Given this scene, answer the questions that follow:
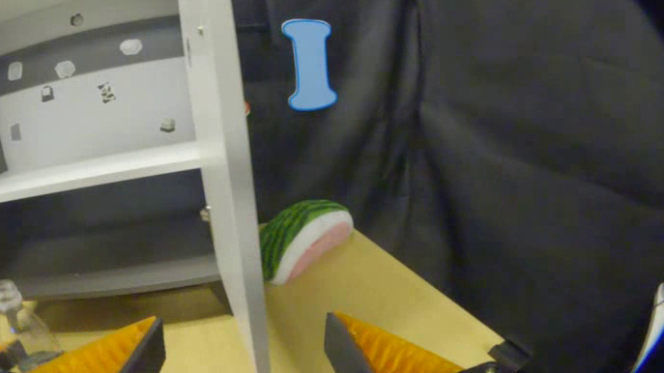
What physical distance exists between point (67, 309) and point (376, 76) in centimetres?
104.9

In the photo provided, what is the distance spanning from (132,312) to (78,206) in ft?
1.040

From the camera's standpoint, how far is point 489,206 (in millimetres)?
882

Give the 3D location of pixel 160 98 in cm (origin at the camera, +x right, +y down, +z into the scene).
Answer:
(-36.1, -22.8, 57.2)

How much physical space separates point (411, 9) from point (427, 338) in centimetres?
102.0

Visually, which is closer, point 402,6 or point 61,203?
point 61,203

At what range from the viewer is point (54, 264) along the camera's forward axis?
40.6cm

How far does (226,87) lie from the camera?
0.527ft

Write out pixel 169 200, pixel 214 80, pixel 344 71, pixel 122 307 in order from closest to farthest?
pixel 214 80
pixel 122 307
pixel 169 200
pixel 344 71

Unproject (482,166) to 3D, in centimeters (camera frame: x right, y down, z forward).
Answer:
(47.3, -6.9, 87.1)

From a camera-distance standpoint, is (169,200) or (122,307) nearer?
(122,307)

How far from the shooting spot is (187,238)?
1.861 ft

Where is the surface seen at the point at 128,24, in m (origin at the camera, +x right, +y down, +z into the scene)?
(-0.414, -0.425, 0.483)

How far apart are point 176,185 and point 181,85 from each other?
0.873 feet

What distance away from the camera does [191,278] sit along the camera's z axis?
0.450m

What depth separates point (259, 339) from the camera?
234 millimetres

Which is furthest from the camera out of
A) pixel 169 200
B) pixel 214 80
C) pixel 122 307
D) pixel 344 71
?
pixel 344 71

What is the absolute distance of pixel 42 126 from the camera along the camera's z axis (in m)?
0.435

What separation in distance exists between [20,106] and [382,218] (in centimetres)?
110.5

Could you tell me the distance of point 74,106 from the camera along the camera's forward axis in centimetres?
47.1

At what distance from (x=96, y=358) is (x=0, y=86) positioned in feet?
2.507

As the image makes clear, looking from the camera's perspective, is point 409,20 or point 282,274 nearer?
point 282,274

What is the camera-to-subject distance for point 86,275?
0.400 m
